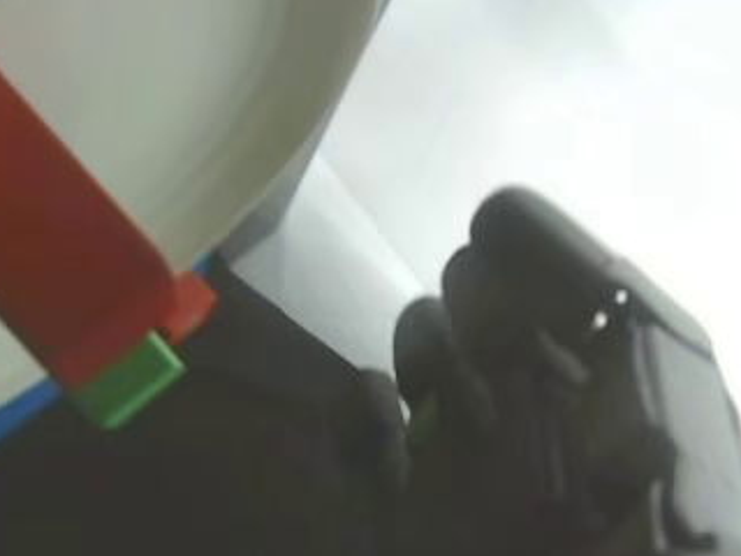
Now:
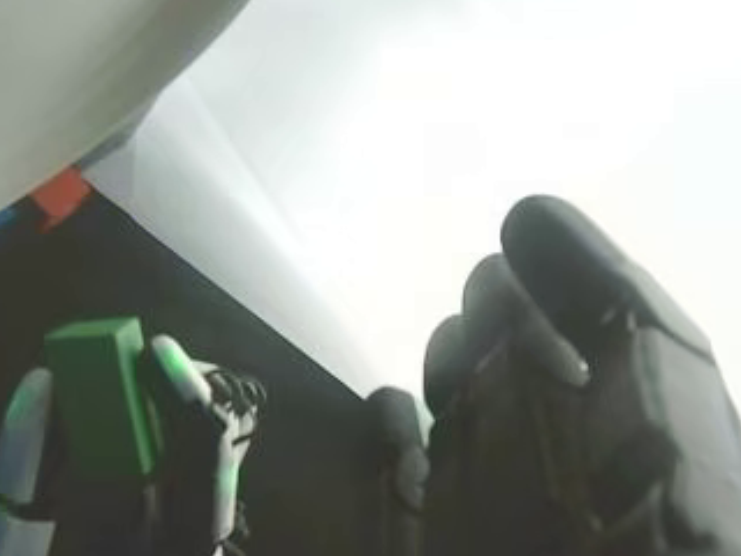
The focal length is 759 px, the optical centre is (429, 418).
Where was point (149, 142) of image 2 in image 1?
[300, 230]
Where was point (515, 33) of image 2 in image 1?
[739, 58]
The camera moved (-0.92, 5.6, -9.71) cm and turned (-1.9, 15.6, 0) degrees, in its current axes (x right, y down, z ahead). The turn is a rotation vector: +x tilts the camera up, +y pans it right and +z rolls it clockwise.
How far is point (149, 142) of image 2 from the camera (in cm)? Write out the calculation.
Match in image 1: (300, 230)
Lens distortion: small
Corrected for the turn = (300, 230) rotated by (1.9, -15.6, 0) degrees = (69, 185)
Parallax in x = 69 - 149 = -80 px
Pixels from centre = 69 - 429 = -360 px
Depth = (focal length * move right - pixels from centre * move ahead) / parallax = (759 * (-0.92) - (-360) * (-9.71)) / (-80) = (-698.28 - 3495.6) / (-80) = -4193.88 / (-80) = 52.4 cm
